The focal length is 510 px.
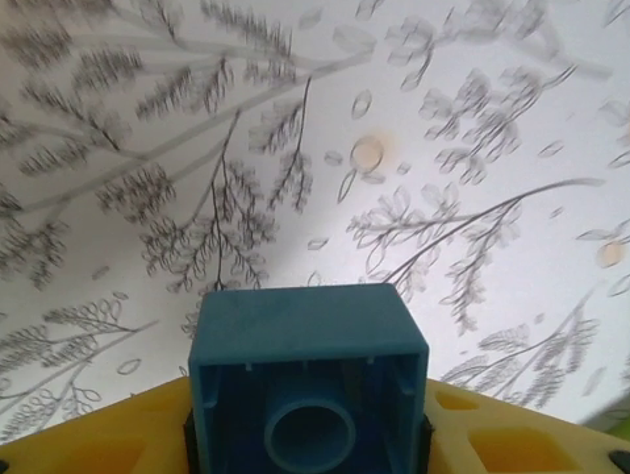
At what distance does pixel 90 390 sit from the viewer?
0.450 ft

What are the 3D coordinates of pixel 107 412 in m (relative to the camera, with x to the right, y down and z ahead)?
(-0.031, 0.026, 0.076)

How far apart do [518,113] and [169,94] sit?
0.328ft

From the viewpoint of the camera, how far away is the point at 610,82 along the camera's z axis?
0.156 meters

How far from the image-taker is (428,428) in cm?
7.4

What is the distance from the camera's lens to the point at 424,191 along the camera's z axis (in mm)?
149

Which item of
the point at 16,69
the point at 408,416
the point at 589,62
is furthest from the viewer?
the point at 589,62

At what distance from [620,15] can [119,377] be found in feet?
0.588

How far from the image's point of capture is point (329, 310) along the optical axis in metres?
0.083

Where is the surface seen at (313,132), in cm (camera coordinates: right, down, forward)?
(0.0, -2.8, 13.8)

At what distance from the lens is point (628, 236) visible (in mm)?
168

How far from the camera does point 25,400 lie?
0.439 ft

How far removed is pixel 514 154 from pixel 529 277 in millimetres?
39

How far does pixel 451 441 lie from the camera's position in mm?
69

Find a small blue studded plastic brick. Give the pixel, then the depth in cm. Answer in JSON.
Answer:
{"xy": [308, 378], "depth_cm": 7.7}

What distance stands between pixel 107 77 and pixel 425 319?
0.366 feet

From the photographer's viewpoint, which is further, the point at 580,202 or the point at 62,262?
the point at 580,202

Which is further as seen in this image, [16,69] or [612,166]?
[612,166]
